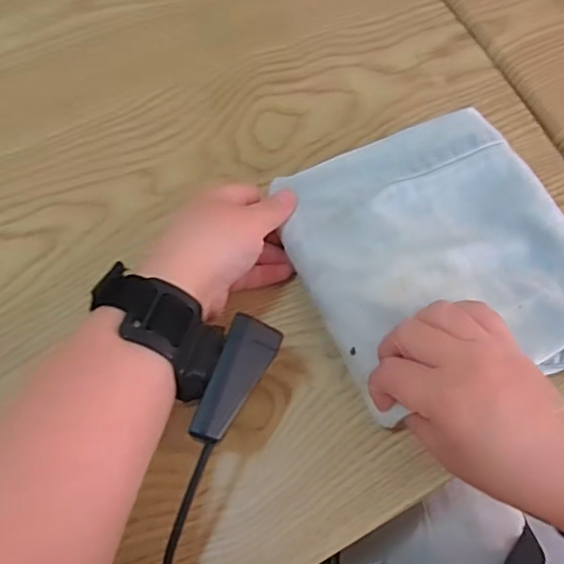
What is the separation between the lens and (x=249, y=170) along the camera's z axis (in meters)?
0.44

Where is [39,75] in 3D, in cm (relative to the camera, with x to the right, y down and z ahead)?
(-18.8, -16.3, 48.0)

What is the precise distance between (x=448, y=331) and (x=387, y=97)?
23.5 centimetres

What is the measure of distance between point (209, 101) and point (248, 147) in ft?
0.17

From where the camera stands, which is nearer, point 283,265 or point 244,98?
point 283,265

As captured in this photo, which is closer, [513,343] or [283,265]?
[513,343]

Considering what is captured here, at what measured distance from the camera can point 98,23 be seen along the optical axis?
1.643ft

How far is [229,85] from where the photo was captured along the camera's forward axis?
1.532ft

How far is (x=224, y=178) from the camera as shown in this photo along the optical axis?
0.43 m

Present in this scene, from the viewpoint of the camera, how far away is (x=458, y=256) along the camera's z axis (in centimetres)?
35.4

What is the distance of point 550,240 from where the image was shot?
0.36 meters

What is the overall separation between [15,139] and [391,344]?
326 millimetres

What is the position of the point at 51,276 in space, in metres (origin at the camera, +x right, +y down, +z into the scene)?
(-0.154, -0.004, 0.414)

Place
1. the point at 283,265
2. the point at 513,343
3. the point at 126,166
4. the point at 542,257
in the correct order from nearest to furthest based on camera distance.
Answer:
the point at 513,343, the point at 542,257, the point at 283,265, the point at 126,166

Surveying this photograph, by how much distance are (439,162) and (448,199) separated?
0.03m

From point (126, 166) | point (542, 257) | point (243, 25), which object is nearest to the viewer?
point (542, 257)

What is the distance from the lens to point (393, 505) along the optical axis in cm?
34.8

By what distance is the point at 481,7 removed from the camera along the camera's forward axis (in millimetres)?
488

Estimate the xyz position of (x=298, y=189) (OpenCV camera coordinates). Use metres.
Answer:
(0.013, -0.063, 0.394)

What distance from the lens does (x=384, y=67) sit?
1.529ft

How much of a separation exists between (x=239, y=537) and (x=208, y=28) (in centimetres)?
39.0

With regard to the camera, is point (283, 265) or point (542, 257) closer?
point (542, 257)

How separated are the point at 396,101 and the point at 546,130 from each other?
12.5cm
